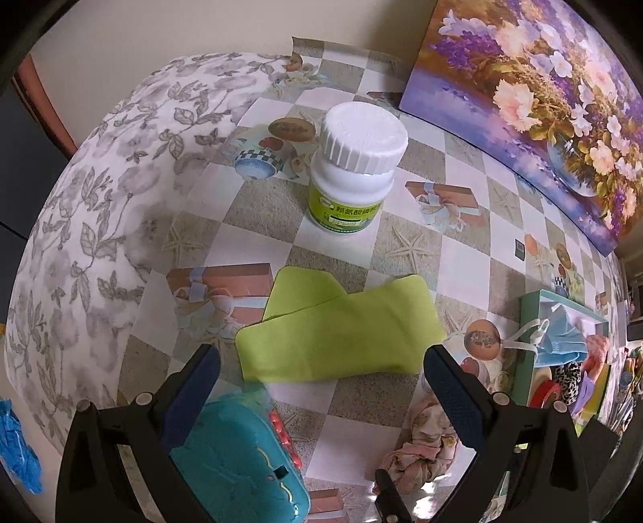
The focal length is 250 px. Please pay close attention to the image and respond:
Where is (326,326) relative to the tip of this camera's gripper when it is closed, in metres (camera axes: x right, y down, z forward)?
(0.005, 0.003, 0.055)

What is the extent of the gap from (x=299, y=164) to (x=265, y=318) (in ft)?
0.497

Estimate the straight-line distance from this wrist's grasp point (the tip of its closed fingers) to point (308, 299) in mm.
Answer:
65

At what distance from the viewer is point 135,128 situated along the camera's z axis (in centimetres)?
23.1

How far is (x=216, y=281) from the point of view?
0.623ft

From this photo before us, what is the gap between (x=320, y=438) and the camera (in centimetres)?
16.4

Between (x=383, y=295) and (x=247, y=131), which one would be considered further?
(x=247, y=131)

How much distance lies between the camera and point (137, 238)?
7.54 inches

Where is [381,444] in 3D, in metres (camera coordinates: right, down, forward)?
(0.051, 0.140, 0.166)

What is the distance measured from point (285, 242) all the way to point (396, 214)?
0.355ft

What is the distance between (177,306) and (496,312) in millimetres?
304

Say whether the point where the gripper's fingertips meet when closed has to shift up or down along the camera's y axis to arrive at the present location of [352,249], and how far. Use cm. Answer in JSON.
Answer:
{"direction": "up", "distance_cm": 5.8}

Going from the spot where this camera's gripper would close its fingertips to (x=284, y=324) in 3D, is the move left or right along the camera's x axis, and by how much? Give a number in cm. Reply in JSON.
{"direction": "left", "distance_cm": 2.7}

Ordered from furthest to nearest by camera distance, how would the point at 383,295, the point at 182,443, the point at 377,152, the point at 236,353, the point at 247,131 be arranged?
the point at 247,131
the point at 383,295
the point at 236,353
the point at 377,152
the point at 182,443

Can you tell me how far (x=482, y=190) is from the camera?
248 mm

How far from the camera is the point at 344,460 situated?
16.0cm

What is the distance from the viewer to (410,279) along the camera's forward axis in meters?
0.205

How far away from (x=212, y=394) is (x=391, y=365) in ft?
0.465

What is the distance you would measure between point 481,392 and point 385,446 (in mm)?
141

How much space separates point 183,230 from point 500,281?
1.065ft

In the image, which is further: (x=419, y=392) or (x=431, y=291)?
(x=431, y=291)

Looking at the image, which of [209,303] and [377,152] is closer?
[377,152]

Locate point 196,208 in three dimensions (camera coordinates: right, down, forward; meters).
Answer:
(-0.116, -0.063, 0.205)

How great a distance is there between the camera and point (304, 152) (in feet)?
0.766

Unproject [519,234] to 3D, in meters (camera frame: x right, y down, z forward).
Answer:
(0.255, -0.054, 0.238)

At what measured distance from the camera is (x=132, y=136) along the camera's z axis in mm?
227

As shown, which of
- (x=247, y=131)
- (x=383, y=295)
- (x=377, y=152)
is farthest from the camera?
(x=247, y=131)
